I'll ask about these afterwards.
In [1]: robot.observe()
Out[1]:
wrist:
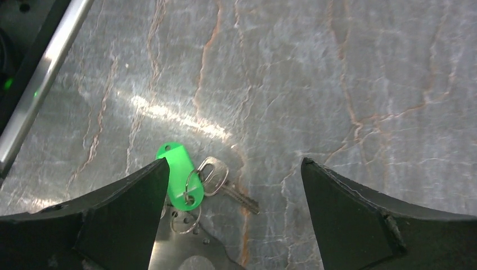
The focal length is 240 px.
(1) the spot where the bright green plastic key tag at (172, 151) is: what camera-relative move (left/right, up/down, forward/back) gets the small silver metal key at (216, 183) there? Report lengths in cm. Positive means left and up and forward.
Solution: [2.9, 2.2, -0.6]
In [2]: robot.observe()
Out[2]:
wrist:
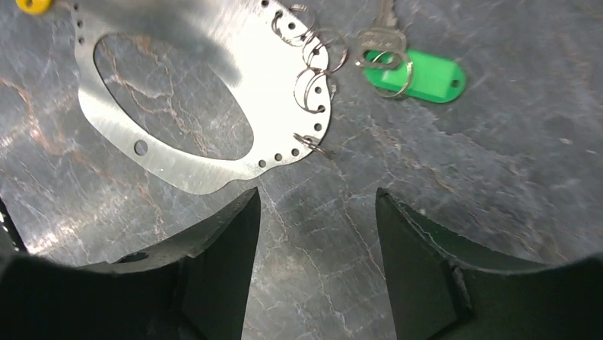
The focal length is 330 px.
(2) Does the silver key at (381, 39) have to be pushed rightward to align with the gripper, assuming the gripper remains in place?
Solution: No
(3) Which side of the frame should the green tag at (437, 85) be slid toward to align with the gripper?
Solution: left
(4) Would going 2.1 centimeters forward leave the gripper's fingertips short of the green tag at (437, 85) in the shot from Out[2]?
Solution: Yes
